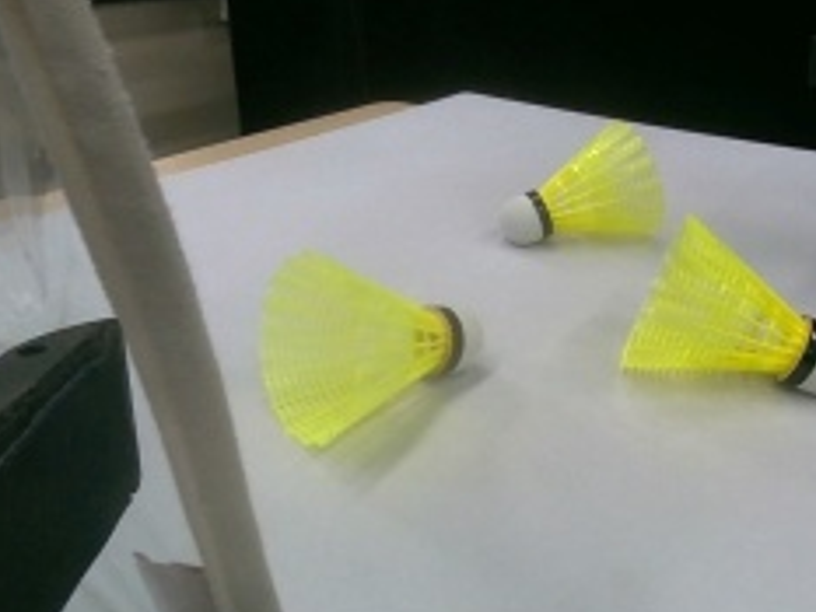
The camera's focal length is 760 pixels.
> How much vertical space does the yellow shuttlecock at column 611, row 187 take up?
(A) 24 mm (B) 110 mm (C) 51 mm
C
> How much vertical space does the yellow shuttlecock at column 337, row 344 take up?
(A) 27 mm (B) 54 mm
B
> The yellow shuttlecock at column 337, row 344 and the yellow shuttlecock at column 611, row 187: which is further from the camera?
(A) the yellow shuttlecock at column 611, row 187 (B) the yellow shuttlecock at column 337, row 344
A
